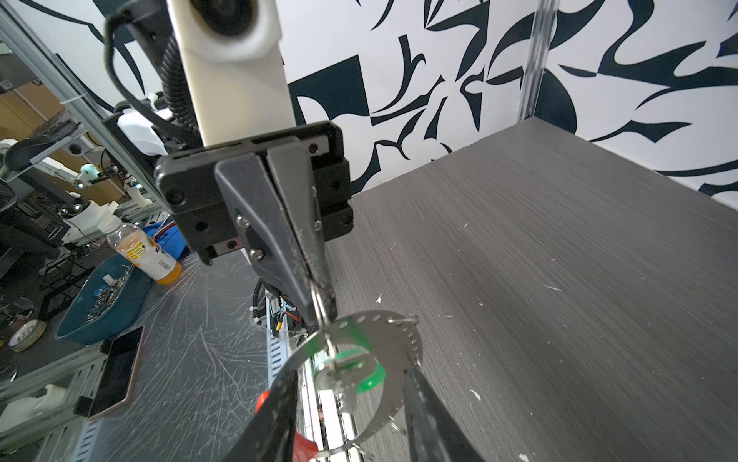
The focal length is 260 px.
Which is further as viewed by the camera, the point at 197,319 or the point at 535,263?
the point at 197,319

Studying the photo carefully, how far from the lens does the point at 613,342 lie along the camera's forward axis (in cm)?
36.0

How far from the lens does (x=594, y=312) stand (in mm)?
389

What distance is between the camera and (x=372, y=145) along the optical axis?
740 mm

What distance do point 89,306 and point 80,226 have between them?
47.2 centimetres

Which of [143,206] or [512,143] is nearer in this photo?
[512,143]

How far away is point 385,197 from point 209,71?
1.962ft

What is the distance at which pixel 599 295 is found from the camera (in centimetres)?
40.2

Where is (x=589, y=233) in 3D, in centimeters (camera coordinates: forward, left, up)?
(47.4, -43.6, 0.1)

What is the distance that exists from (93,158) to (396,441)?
0.970 m

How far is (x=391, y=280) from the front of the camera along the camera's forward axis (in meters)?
0.521

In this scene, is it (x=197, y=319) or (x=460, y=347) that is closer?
(x=460, y=347)

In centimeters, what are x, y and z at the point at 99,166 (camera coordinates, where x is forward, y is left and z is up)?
(90.9, 88.7, 22.3)

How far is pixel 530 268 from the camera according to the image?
46.0cm

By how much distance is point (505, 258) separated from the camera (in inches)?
19.15

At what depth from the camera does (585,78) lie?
24.22 inches

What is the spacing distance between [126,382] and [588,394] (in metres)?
0.782
